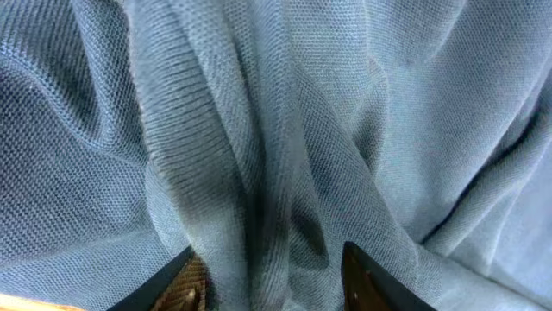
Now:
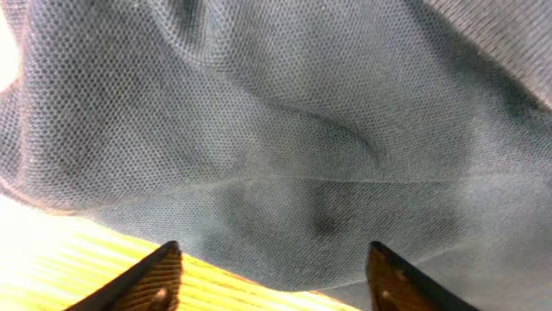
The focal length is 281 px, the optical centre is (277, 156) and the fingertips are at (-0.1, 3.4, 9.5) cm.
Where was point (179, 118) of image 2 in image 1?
[76, 181]
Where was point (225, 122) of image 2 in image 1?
[123, 182]
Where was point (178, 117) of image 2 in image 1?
[74, 180]
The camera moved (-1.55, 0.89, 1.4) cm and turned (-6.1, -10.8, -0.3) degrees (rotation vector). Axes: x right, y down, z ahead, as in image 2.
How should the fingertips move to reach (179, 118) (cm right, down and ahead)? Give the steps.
In image 1: (76, 181)
Lens distortion: small
With the camera's turn undone = (76, 181) rotated by (6.1, 10.8, 0.3) degrees = (148, 149)
Parallax in x = 148 - 179 = -31 px
Pixels from centre = 148 - 277 = -129 px
Depth = (focal length * move right - pixels from centre * move ahead) / parallax = (281 * (-1.55) - (-129) * 1.4) / (-31) = (-435.55 - (-180.6)) / (-31) = -254.95 / (-31) = 8.2 cm
Right of the camera = (x - centre x) * depth / focal length = (179 - 277) * 8.2 / 281 = -2.9 cm
Down from the camera = (y - centre y) * depth / focal length = (118 - 156) * 8.2 / 281 = -1.1 cm
From the fingertips = (right, down, depth) - fingertips = (-2.9, -1.1, 8.2) - (-0.1, 3.4, 9.5) = (-2.8, -4.5, -1.3) cm
If I closed now, would that point be between the fingertips? no
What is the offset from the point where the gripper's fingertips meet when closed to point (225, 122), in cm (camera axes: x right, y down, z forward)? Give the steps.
In image 1: (123, 182)
Lens distortion: small
With the camera's turn undone = (123, 182) rotated by (6.1, 10.8, 0.3) degrees = (187, 150)
Parallax in x = 187 - 225 = -38 px
Pixels from centre = 187 - 277 = -90 px
Depth = (focal length * move right - pixels from centre * move ahead) / parallax = (281 * (-1.55) - (-90) * 1.4) / (-38) = (-435.55 - (-126)) / (-38) = -309.55 / (-38) = 8.1 cm
Right of the camera = (x - centre x) * depth / focal length = (225 - 277) * 8.1 / 281 = -1.5 cm
Down from the camera = (y - centre y) * depth / focal length = (122 - 156) * 8.1 / 281 = -1.0 cm
From the fingertips = (right, down, depth) - fingertips = (-1.5, -1.0, 8.1) - (-0.1, 3.4, 9.5) = (-1.4, -4.4, -1.4) cm
If I closed now, would that point be between the fingertips? no
